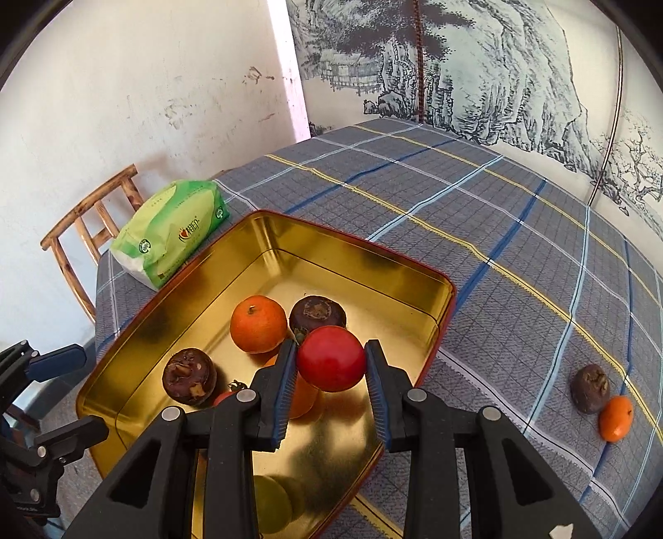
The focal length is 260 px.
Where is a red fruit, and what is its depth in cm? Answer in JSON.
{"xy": [330, 358], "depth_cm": 10.5}
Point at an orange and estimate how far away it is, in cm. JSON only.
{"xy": [259, 322], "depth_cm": 15.7}
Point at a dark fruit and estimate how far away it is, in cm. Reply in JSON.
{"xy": [311, 313], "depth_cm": 16.7}
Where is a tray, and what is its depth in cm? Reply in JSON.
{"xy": [394, 300], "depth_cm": 19.2}
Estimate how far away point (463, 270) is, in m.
0.207
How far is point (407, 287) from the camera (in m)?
0.173
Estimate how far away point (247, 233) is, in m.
0.213
